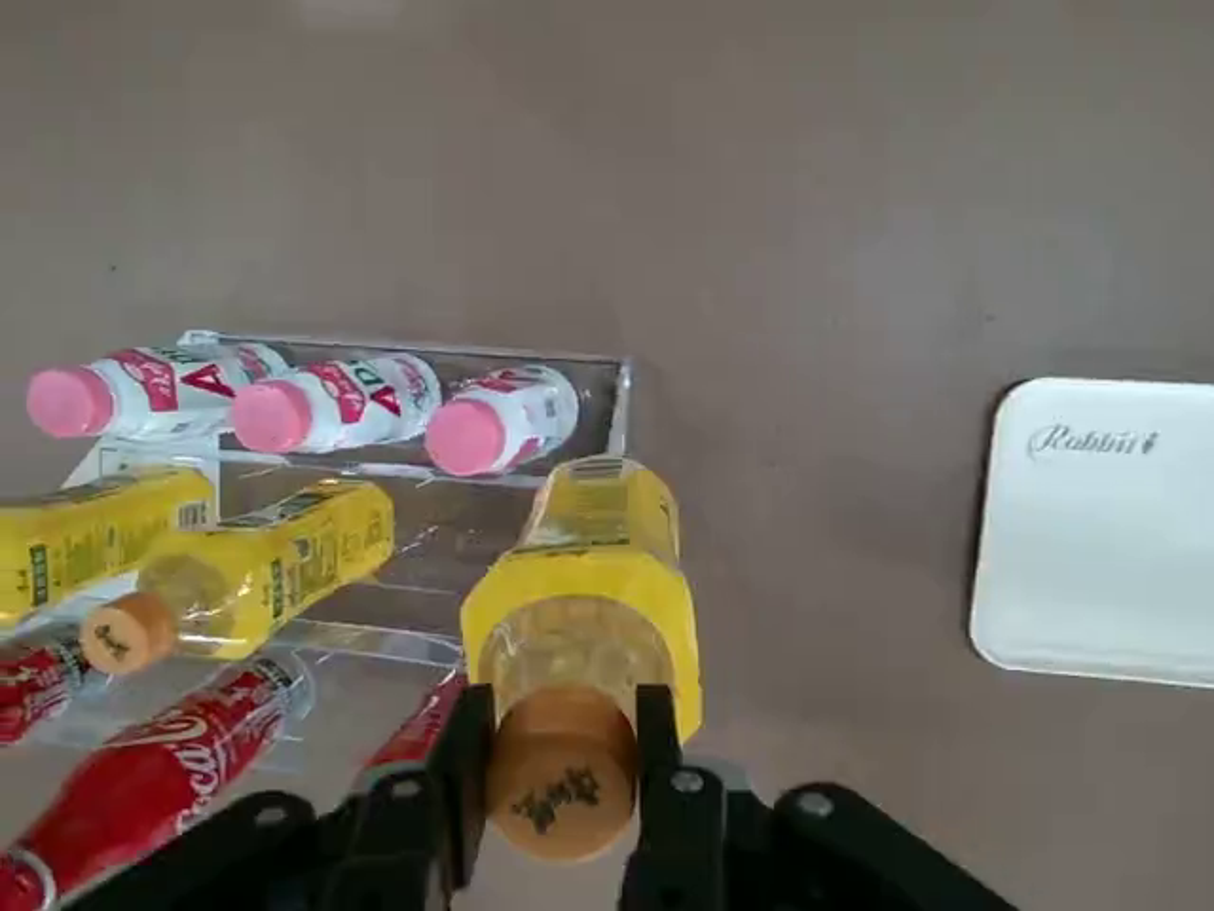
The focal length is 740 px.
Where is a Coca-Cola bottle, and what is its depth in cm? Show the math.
Pixel: (44, 669)
Edges: (16, 642), (54, 716)
Apparent span = √((54 − 16)² + (716 − 642)²) = 83 px
Physical span ≈ 4.6 cm
Depth = focal length × physical span / apparent span = 740 × 4.6 / 83 = 41.0 cm
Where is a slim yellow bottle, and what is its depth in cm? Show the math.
Pixel: (213, 596)
Edges: (219, 524), (261, 642)
Apparent span = √((261 − 219)² + (642 − 524)²) = 125 px
Physical span ≈ 6.2 cm
Depth = focal length × physical span / apparent span = 740 × 6.2 / 125 = 36.7 cm
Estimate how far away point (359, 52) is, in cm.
56.0
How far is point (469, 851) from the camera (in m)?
0.12
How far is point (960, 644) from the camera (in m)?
0.56
